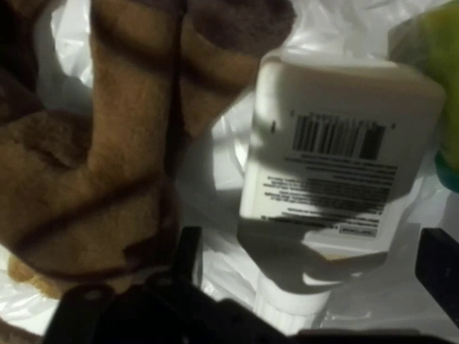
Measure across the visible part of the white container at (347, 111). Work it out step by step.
Real size ≈ 5.3 cm
Edge pixels: (243, 185), (404, 206)
Size in the image = √((404 − 243)² + (206 − 185)²) = 162 px
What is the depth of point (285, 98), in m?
0.12
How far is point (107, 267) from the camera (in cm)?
12.6
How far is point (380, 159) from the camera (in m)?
0.12
